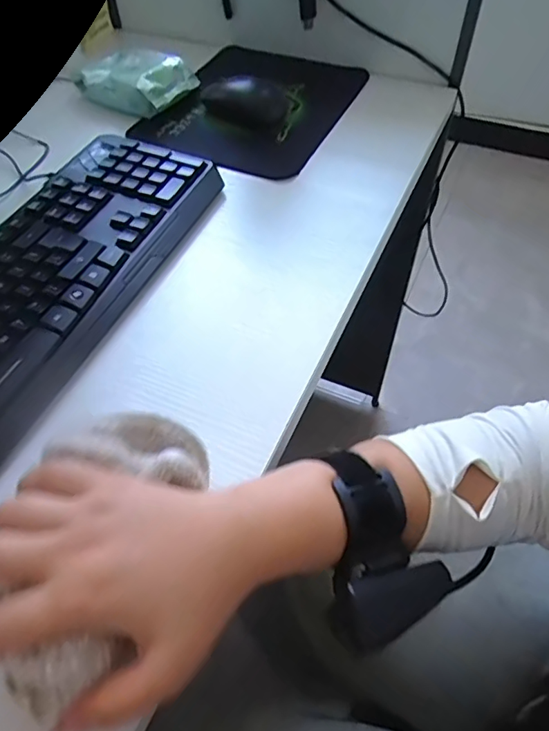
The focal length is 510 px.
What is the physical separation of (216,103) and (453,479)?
495 millimetres

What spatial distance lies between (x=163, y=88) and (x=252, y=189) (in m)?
0.179

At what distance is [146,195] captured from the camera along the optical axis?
18.33 inches

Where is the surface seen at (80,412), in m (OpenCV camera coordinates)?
(-0.141, 0.034, 0.369)

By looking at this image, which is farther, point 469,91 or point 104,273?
point 469,91

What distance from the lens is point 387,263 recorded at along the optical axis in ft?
3.581

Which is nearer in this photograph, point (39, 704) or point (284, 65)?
point (39, 704)

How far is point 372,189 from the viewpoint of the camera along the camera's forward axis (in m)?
0.509

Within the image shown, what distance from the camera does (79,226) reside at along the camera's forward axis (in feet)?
1.435

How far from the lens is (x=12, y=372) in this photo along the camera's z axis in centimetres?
35.8

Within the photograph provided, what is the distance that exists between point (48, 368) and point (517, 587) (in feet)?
1.349

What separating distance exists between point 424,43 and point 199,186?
12.91 inches

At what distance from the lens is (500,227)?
154.6cm

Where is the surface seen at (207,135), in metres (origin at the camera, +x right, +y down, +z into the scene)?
(-0.074, -0.255, 0.560)

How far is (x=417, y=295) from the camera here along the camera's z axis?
4.326 ft

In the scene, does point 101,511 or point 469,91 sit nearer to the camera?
point 101,511

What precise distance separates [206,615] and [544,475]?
20.3 cm

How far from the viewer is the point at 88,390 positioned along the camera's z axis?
1.233ft

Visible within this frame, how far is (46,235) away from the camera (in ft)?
1.402

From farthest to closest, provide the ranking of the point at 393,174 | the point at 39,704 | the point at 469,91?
the point at 469,91 → the point at 393,174 → the point at 39,704

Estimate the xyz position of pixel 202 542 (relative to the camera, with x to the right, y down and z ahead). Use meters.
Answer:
(-0.037, 0.089, 0.256)

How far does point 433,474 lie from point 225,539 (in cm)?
12.3

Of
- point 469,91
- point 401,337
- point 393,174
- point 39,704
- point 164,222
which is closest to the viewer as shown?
point 39,704
